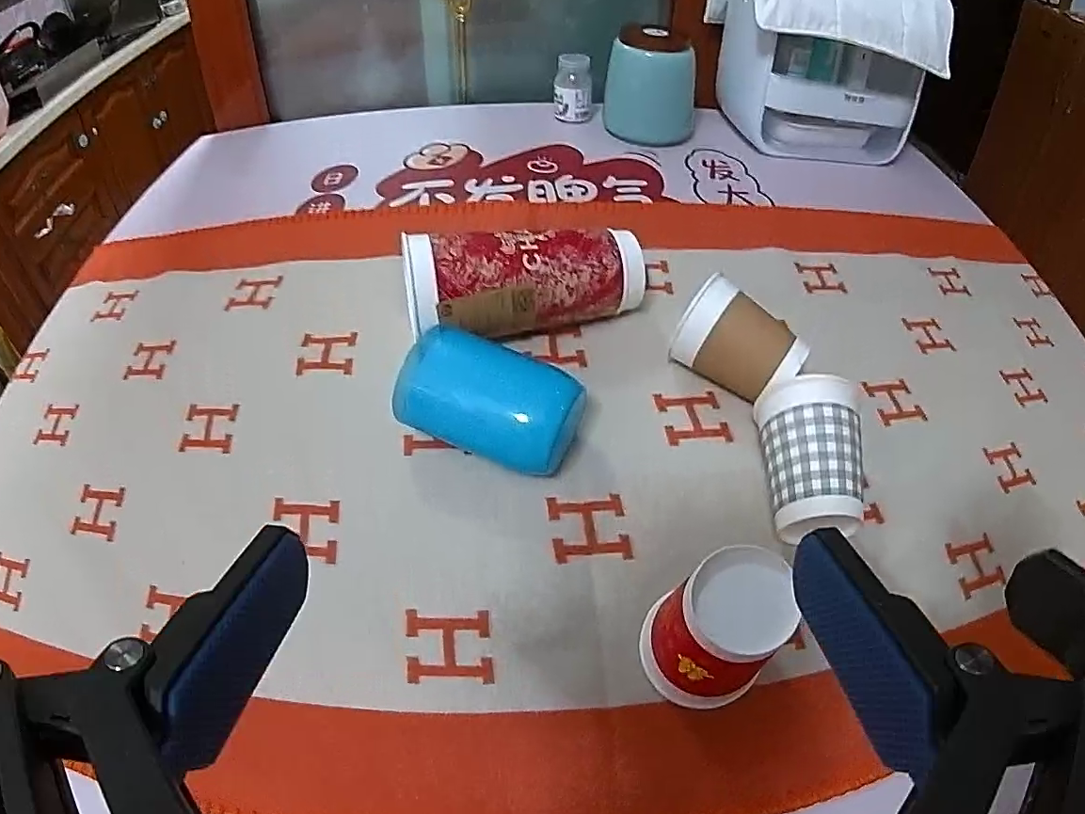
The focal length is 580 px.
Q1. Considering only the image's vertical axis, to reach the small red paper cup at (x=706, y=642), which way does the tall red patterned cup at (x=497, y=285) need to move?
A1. down

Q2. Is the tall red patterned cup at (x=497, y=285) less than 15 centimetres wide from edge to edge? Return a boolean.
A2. true

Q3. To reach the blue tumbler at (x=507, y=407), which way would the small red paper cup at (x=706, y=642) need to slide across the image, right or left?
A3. left

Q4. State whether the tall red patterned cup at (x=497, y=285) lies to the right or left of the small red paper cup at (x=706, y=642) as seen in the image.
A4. left

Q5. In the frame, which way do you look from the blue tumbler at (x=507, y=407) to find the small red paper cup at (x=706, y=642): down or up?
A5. down

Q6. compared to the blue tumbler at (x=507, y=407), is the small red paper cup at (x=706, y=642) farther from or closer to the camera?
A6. closer

